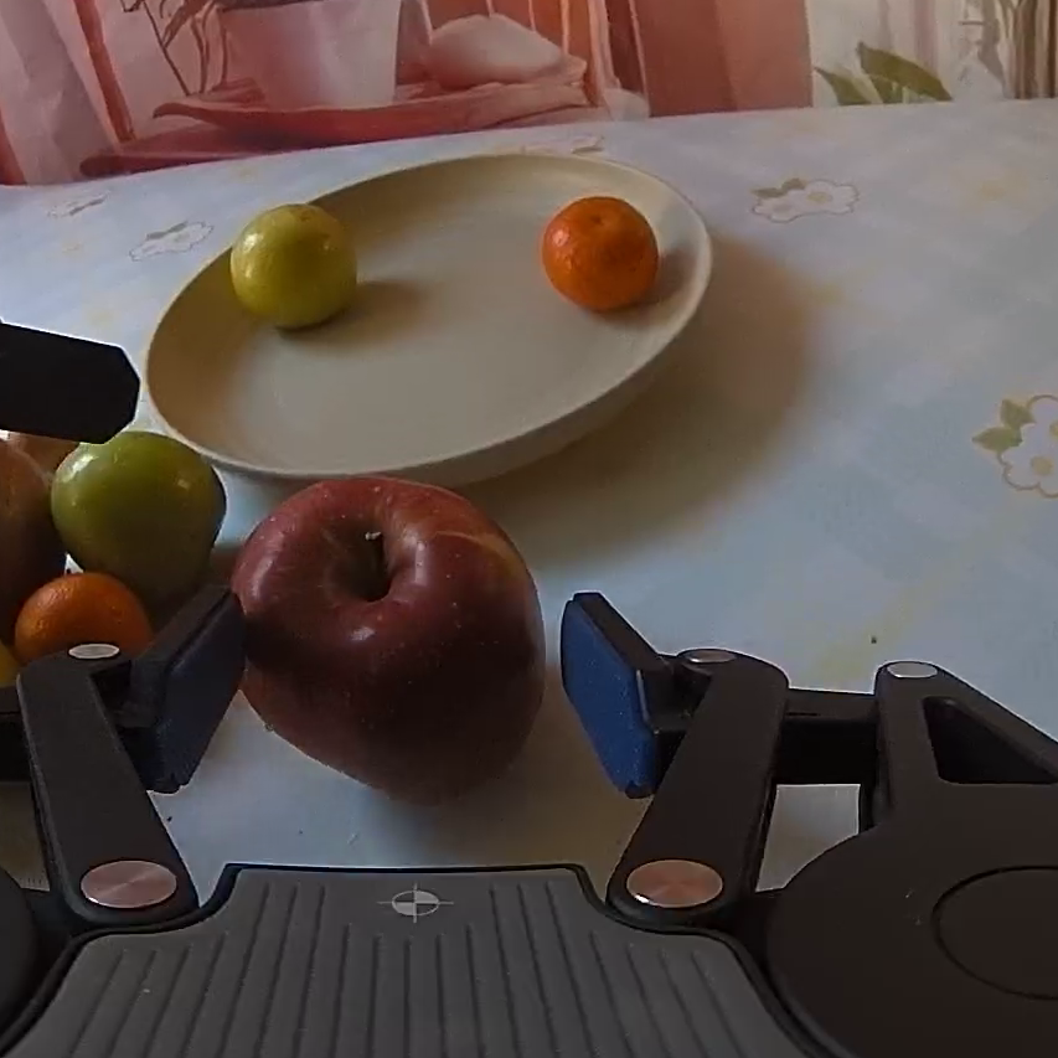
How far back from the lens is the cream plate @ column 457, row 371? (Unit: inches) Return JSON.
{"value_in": 11.9}
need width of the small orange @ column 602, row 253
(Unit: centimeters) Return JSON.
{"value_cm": 3.8}
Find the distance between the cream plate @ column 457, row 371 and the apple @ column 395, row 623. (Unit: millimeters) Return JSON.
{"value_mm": 183}
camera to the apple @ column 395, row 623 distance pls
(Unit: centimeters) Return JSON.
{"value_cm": 12.4}
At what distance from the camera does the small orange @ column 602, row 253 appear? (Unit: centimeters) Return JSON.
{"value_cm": 29.3}
